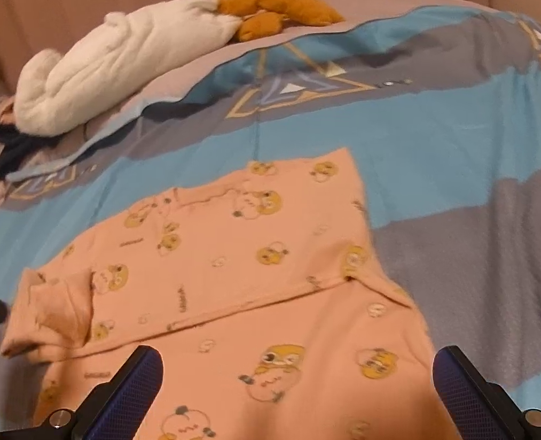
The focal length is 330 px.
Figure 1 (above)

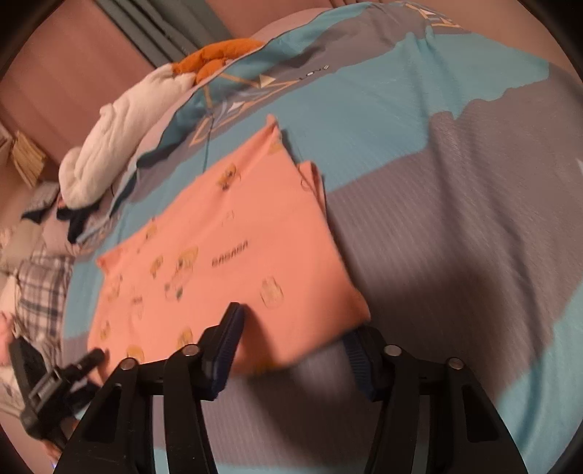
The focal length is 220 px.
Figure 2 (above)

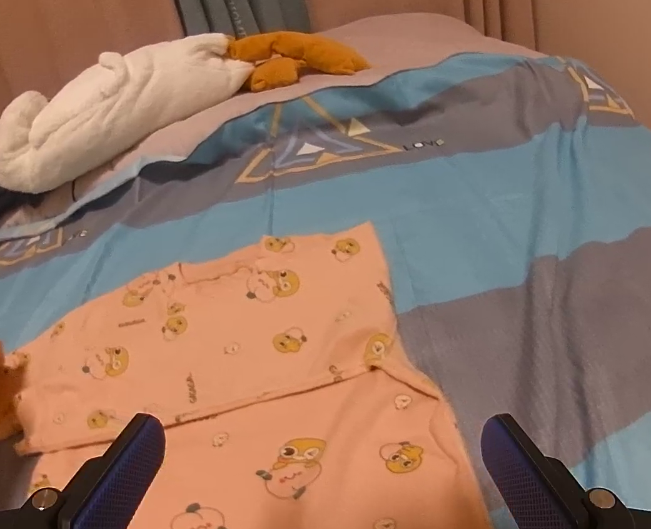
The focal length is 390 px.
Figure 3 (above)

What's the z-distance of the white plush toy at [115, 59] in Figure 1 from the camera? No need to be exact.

559 mm

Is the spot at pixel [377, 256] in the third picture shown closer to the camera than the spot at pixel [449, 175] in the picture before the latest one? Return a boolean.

false

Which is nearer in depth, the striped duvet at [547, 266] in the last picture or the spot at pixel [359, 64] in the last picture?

the striped duvet at [547, 266] in the last picture

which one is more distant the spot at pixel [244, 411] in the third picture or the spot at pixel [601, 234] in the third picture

the spot at pixel [601, 234] in the third picture

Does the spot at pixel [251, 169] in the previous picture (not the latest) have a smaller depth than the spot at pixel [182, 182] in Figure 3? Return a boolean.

true

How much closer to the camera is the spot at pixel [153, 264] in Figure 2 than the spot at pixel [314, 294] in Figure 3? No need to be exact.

120 mm

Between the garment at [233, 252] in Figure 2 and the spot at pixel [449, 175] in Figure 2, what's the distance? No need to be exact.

151 mm

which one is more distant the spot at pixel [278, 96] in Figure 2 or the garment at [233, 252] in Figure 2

the spot at pixel [278, 96] in Figure 2

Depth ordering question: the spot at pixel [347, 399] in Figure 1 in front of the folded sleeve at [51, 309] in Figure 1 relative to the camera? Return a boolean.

true

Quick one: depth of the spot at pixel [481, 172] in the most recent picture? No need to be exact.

442 mm

